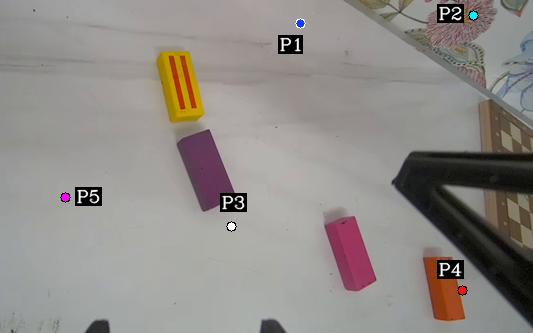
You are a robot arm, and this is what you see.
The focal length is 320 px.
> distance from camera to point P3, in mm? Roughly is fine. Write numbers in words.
Two hundred eighty-three millimetres
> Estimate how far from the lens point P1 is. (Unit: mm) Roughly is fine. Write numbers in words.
Three hundred ninety-nine millimetres
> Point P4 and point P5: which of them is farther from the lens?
Point P4
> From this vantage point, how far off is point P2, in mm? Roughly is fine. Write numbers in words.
Five hundred fifty-two millimetres
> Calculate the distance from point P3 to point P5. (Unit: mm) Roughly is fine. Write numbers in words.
One hundred thirty-eight millimetres
